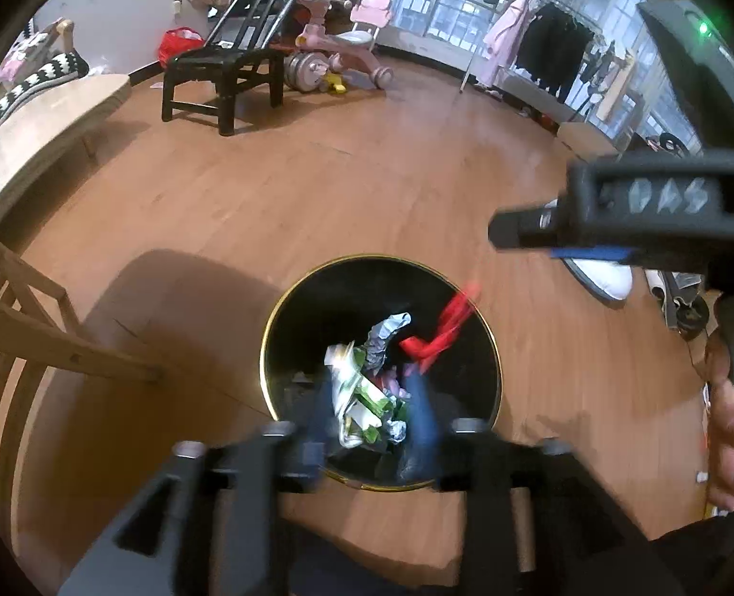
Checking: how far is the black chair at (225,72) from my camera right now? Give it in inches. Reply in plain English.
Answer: The black chair at (225,72) lies at roughly 25.5 in from the camera.
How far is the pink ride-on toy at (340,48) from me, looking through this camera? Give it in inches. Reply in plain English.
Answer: The distance between the lens and the pink ride-on toy at (340,48) is 41.6 in.
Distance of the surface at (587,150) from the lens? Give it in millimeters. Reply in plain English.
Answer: The surface at (587,150) sits 1398 mm from the camera.
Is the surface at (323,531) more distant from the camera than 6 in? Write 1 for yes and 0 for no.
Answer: 1
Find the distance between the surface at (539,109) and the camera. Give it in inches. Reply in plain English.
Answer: The surface at (539,109) sits 79.3 in from the camera.
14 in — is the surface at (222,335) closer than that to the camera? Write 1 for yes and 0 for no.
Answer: 0
